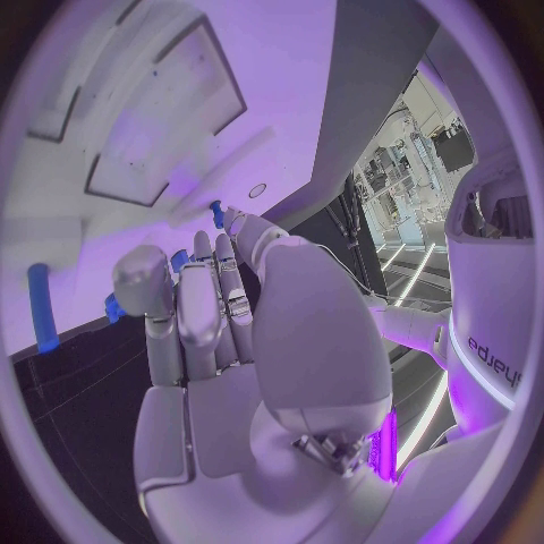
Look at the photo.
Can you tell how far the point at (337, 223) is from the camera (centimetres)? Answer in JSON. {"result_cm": 63.9}
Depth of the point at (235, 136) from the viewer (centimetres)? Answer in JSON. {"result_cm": 8.5}
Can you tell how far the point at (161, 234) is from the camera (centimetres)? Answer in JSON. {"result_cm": 12.6}
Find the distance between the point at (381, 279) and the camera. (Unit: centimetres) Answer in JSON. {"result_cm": 123.8}
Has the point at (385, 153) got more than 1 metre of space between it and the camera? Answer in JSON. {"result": true}
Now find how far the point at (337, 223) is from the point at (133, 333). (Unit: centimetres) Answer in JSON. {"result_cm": 110.3}
